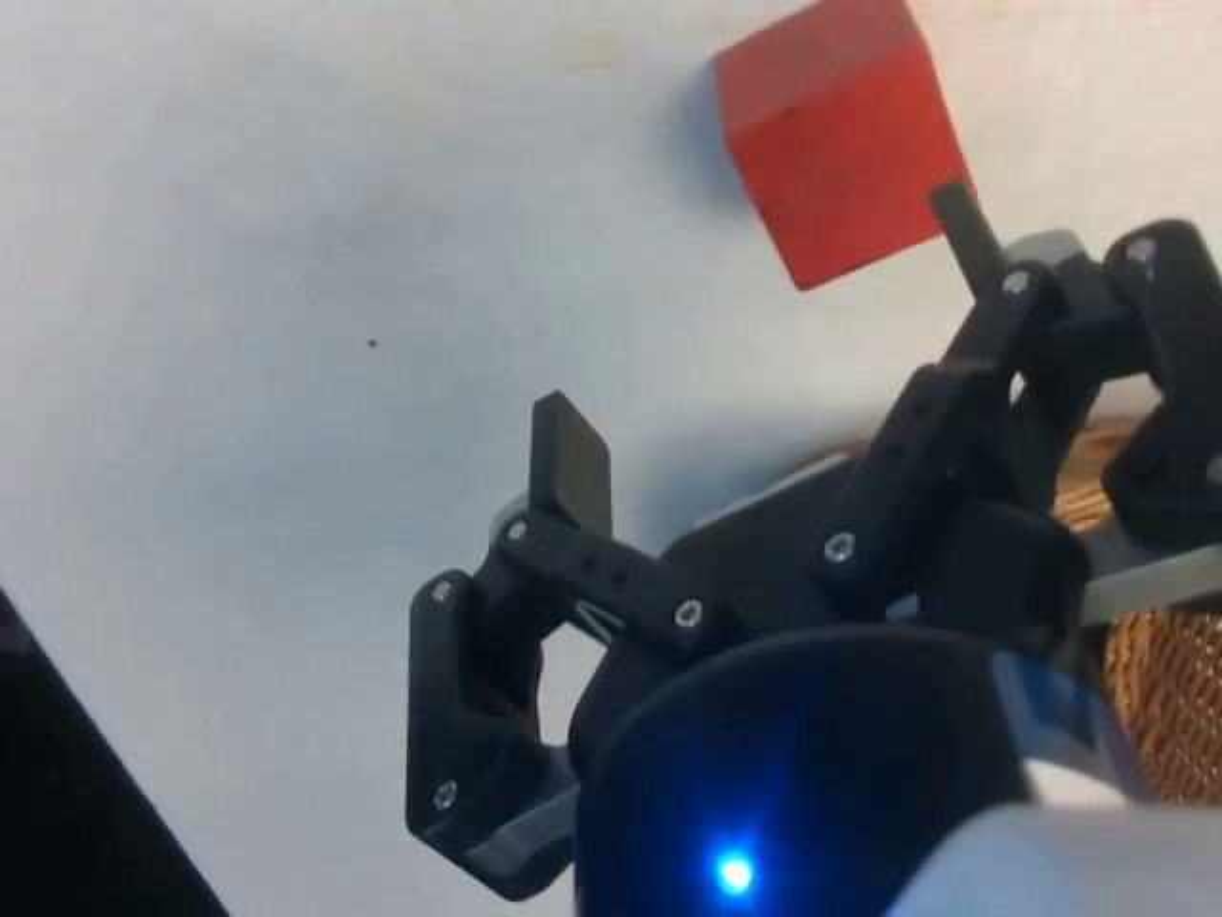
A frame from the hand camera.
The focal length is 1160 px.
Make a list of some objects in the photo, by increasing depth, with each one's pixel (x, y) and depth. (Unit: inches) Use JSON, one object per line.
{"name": "red cube", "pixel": [839, 132], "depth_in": 10.6}
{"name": "brown wicker basket", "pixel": [1163, 667], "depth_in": 17.4}

